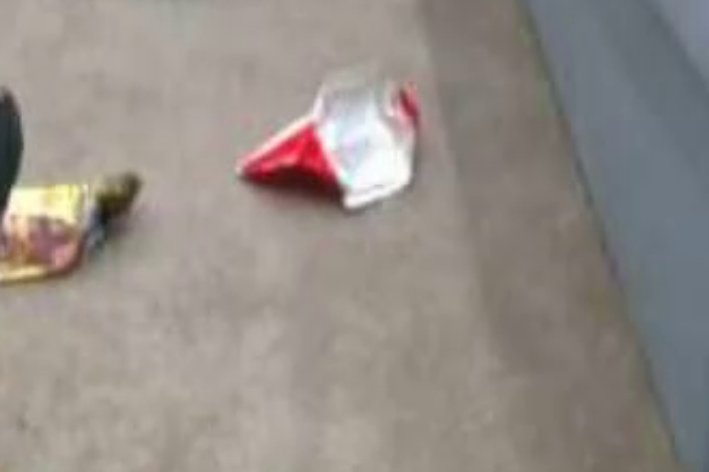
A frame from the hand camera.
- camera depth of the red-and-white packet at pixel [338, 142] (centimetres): 85.0
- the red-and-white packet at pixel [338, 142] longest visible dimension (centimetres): 12.6
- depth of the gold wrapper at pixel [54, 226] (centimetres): 76.9
